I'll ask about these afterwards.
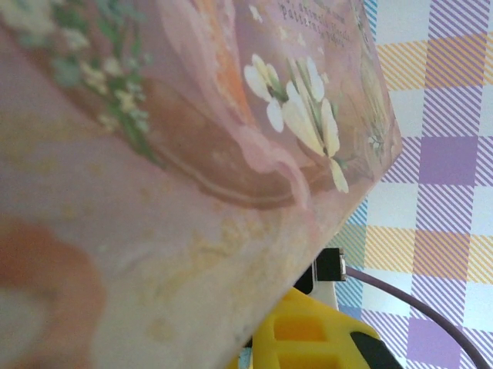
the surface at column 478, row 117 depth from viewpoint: 21 inches
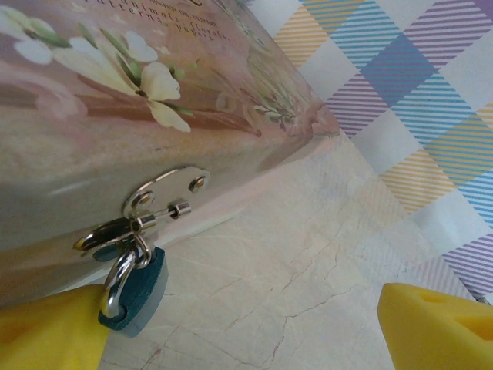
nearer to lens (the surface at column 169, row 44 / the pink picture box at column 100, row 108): the pink picture box at column 100, row 108
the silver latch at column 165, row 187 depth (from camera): 3 inches
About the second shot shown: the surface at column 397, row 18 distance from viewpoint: 20 inches
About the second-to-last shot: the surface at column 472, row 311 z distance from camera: 22 inches
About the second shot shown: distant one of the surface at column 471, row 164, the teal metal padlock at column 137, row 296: the surface at column 471, row 164
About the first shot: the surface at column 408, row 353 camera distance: 23 inches
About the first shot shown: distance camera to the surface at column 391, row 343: 24 inches
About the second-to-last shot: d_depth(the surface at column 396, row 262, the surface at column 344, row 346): 21 inches
